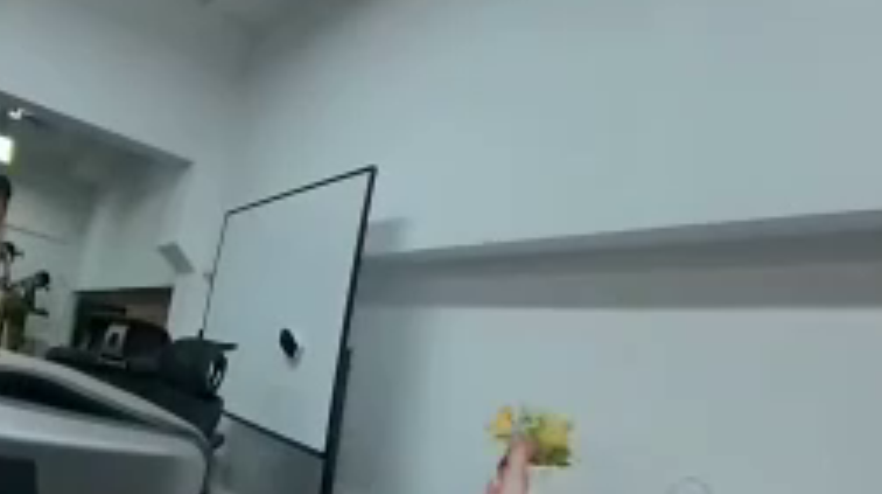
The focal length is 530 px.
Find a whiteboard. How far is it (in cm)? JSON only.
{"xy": [285, 271], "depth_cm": 193.3}
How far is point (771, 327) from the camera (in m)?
1.099
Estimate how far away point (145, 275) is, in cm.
385.4
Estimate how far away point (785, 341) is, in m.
1.072
